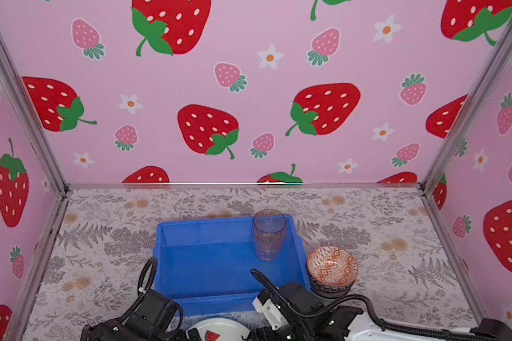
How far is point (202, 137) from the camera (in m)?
1.144
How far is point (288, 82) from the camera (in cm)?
101.7
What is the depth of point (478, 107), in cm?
102.0
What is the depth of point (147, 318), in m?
0.652
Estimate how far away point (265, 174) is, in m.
1.251
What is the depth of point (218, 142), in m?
1.157
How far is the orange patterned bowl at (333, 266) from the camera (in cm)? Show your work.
Actual span ≈ 11.9 cm
Endpoints: (307, 266), (359, 266)
Span in the image = 359 - 307 = 52 px
Focal length ≈ 390 px
Distance from the camera = focal length * actual span / span in the image = 390 * 11.9 / 52 = 89.2 cm
